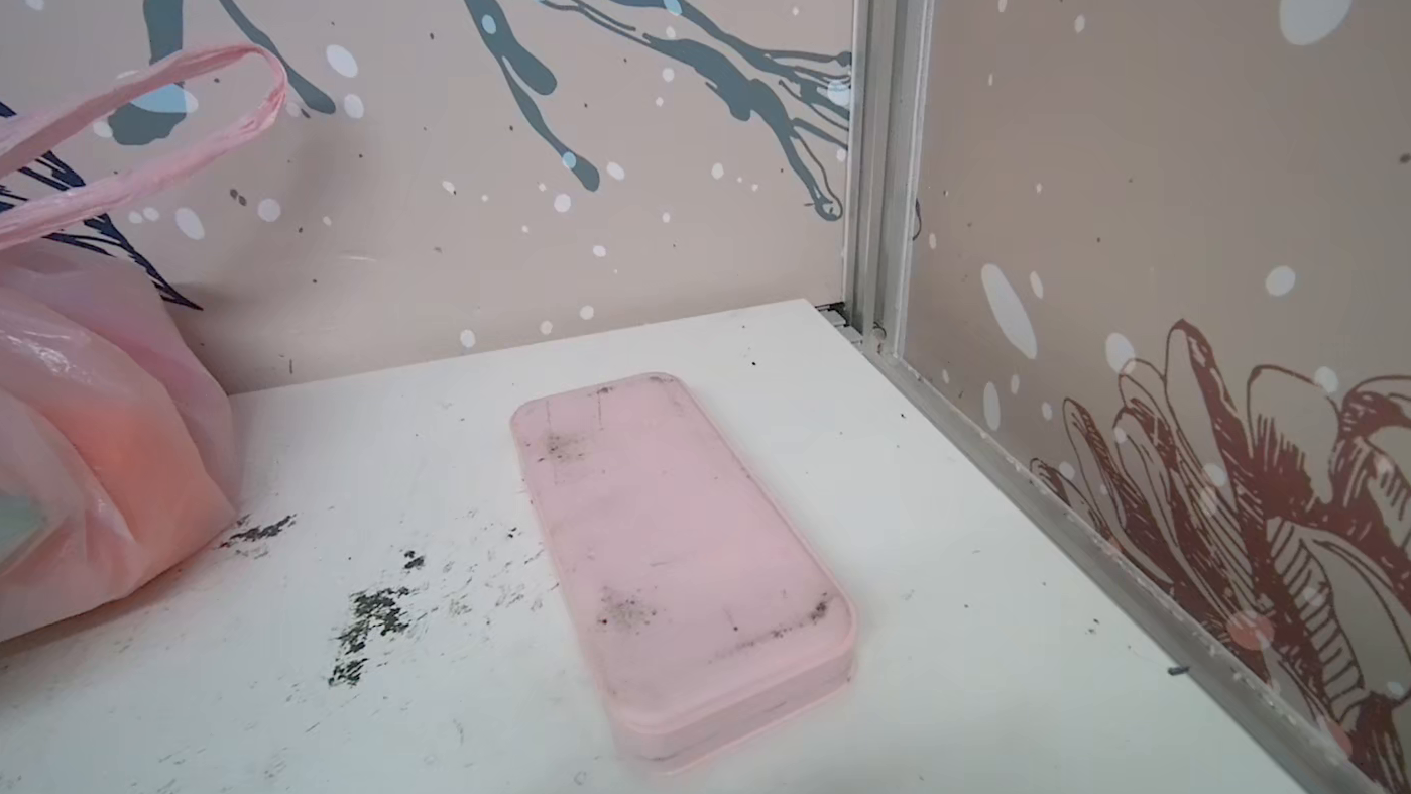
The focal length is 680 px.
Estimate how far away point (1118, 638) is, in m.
0.266
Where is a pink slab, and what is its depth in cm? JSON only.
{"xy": [712, 611], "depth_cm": 23.3}
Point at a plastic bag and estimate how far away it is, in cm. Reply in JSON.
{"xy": [32, 419], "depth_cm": 23.1}
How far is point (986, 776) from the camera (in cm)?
22.1
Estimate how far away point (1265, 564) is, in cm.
28.7
